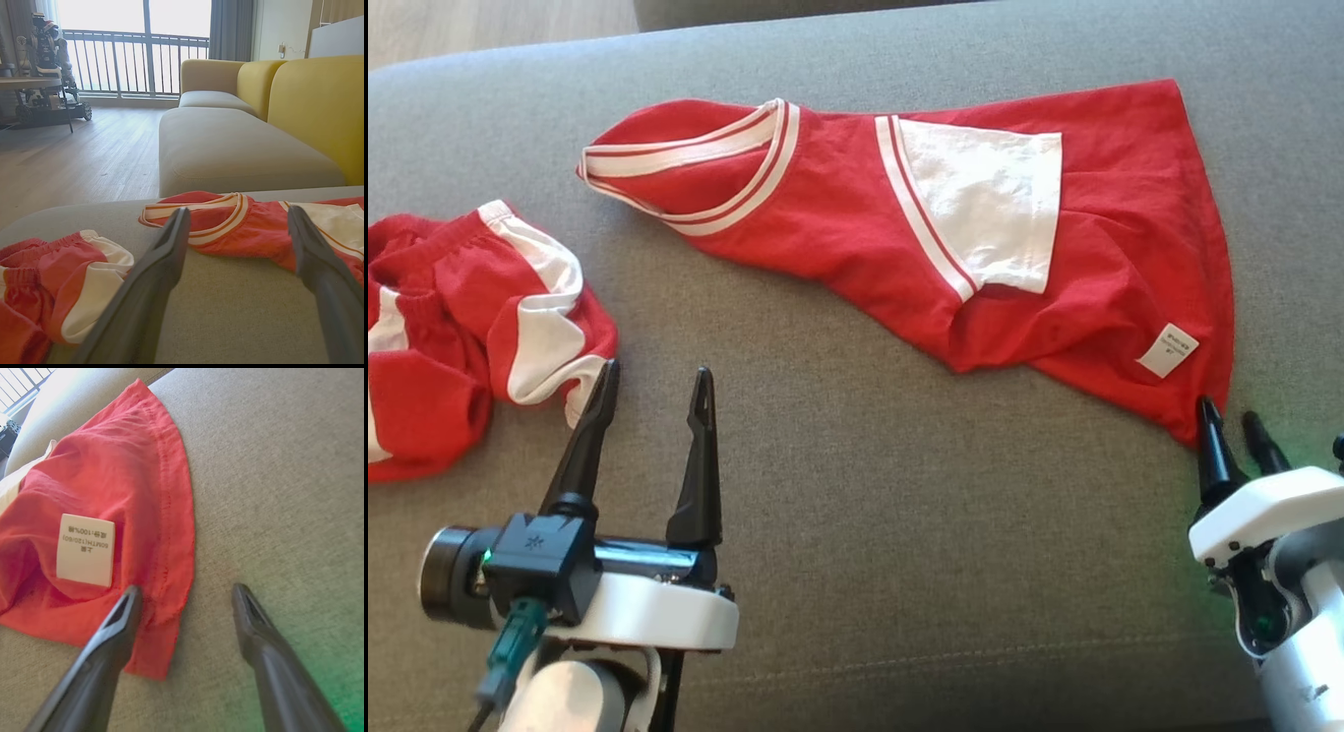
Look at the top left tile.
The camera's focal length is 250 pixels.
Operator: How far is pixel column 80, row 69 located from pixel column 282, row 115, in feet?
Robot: Roughly 11.3ft
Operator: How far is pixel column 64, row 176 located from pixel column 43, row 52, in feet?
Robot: Roughly 5.6ft
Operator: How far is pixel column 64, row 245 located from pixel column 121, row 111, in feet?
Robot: Roughly 11.5ft
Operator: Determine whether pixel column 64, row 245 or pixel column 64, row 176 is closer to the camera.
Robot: Pixel column 64, row 245
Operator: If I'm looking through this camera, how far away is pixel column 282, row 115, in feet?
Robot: Roughly 4.5ft
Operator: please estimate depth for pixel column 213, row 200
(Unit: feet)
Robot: Roughly 1.2ft
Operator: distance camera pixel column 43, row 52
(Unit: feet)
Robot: Roughly 8.7ft
